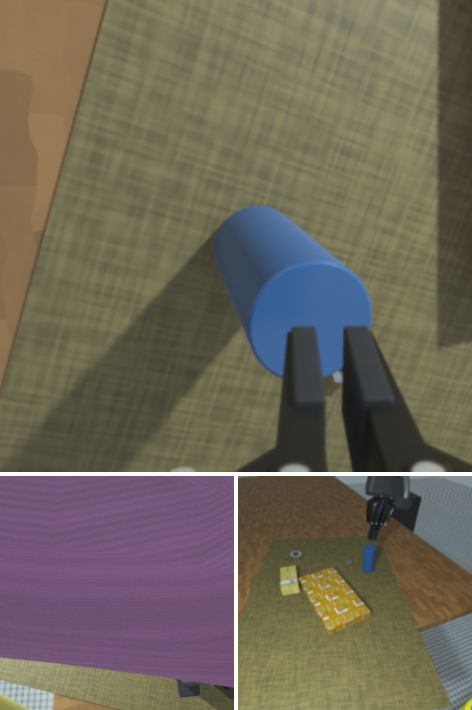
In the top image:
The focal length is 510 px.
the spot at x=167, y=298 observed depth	8.8 inches.
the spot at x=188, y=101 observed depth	8.1 inches.
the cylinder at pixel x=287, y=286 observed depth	5.5 inches.
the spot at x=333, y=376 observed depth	9.3 inches.
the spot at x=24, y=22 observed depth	7.6 inches.
